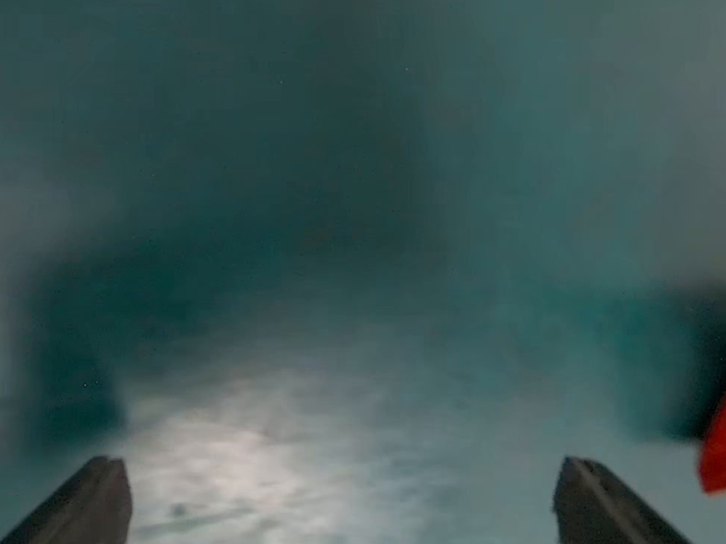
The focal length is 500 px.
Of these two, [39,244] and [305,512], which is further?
[305,512]

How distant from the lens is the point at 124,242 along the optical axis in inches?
4.06

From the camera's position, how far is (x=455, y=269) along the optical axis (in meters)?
0.137

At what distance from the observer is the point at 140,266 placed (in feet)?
0.346

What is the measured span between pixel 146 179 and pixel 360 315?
0.059 metres

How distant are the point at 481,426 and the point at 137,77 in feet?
0.409

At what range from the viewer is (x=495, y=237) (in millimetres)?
140

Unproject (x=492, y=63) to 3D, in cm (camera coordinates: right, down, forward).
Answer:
(3.4, -5.2, 12.7)

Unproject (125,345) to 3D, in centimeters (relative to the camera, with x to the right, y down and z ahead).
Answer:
(-5.1, 1.4, 10.8)

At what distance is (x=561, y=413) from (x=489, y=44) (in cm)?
10.7

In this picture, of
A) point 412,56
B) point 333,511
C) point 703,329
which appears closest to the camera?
point 412,56

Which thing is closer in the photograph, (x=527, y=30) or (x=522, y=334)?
(x=527, y=30)

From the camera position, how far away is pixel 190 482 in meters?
0.121

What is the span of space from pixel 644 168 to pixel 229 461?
144mm

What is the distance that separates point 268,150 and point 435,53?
4.8 cm

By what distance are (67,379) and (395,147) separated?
8.7 centimetres

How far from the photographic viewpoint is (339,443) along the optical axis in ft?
0.442

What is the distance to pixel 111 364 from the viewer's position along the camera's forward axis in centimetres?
10.8

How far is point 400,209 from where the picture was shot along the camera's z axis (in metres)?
0.126

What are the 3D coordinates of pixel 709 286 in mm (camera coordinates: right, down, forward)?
(120, 4, 179)

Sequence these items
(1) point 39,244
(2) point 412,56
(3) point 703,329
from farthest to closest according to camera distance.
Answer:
(3) point 703,329 → (2) point 412,56 → (1) point 39,244

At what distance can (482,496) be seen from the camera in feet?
0.517

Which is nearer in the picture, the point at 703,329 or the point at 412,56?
the point at 412,56
